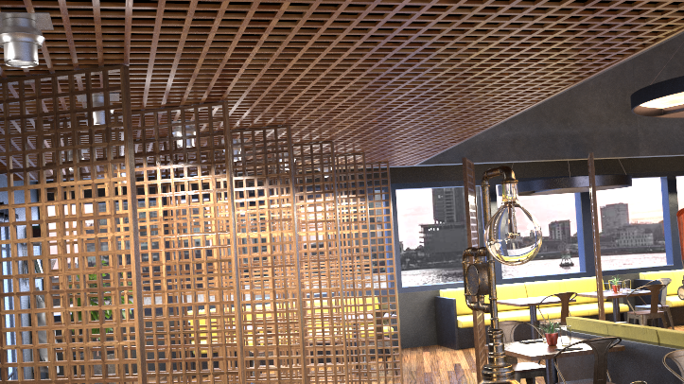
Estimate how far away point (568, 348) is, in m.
7.13
